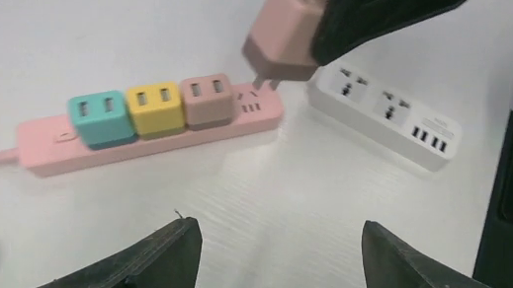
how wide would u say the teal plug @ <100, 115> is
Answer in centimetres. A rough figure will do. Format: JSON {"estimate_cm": 4}
